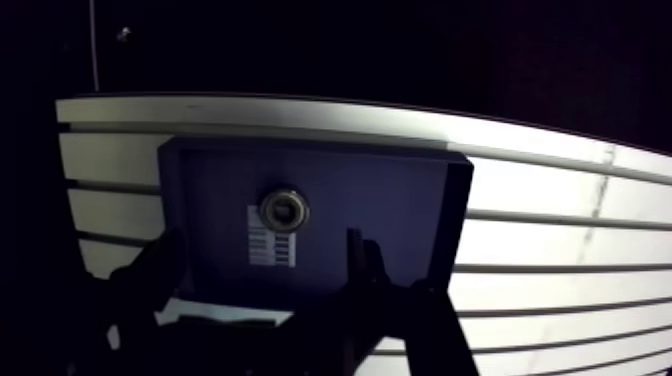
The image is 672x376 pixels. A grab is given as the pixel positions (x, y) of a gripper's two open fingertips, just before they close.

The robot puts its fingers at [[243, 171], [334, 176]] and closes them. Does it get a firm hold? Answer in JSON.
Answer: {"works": false, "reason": "misses"}

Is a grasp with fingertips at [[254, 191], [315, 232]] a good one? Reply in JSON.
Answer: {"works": true}

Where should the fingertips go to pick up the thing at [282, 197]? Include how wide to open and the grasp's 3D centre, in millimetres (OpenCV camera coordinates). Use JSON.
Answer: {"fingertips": [[249, 197], [324, 218]], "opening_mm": 55, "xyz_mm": [-32, 7, 273]}

